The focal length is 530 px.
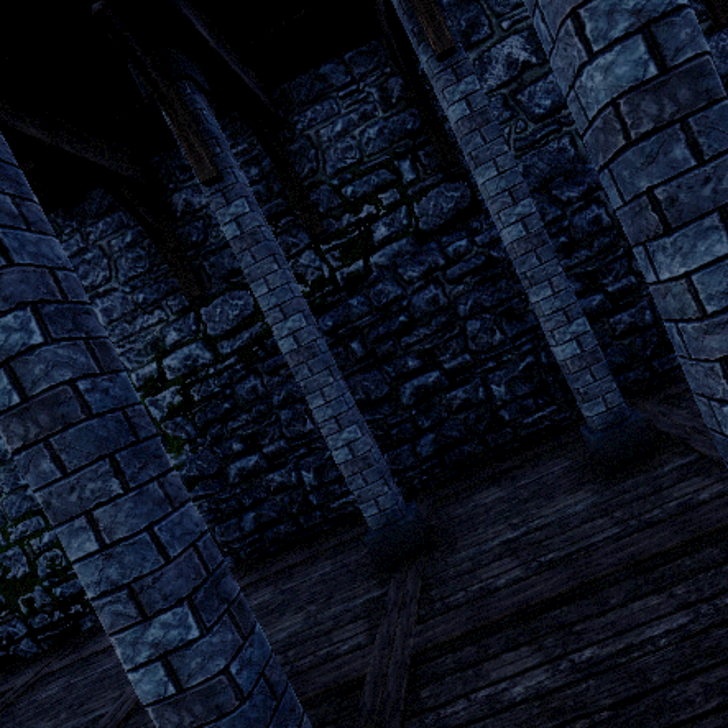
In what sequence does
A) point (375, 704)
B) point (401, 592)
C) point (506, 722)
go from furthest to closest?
1. point (401, 592)
2. point (375, 704)
3. point (506, 722)

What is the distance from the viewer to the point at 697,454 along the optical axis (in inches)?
166

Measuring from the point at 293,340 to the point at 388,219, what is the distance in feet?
10.2

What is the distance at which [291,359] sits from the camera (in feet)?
17.5

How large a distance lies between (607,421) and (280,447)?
478 cm

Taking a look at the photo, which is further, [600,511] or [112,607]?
[600,511]

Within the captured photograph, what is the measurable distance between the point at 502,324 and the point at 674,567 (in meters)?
4.28

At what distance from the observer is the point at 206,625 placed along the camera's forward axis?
208 centimetres

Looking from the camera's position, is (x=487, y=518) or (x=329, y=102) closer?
(x=487, y=518)

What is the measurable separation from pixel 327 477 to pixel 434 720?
191 inches

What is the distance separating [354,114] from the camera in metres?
7.52

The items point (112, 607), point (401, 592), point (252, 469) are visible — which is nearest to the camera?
point (112, 607)

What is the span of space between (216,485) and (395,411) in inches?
122

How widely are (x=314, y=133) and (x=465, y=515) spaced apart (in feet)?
18.4

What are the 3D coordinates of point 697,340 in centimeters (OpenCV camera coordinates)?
(115, -8, 169)

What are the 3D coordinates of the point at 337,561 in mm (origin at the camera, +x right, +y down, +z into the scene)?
(-275, 2336, 6263)

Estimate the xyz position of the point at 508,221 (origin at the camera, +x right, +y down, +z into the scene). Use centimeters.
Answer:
(137, -134, 481)

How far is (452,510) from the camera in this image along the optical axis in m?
5.96

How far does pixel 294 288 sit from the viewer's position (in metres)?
5.38

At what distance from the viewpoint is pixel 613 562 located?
3.33m

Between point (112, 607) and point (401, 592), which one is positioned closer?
point (112, 607)

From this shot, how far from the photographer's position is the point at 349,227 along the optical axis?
7.68m

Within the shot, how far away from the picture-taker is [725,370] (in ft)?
5.33
